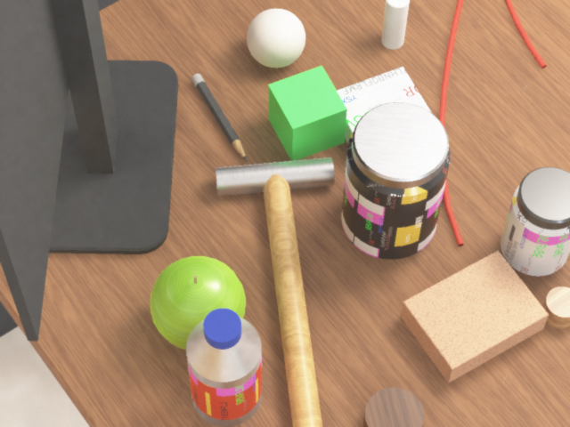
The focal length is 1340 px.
To fit around the jar at column 394, row 180, the fingers should spread 9 cm.
The direct distance between the cube at column 306, row 113 and the box at column 473, row 316 works out to 25 cm.
The real-world width of the box at column 473, row 316 is close to 11 cm.
Of the two, the bottle and the cube at column 306, row 113, the farther is the cube.
The distance from the camera to the box at column 473, row 316 is 117 cm.
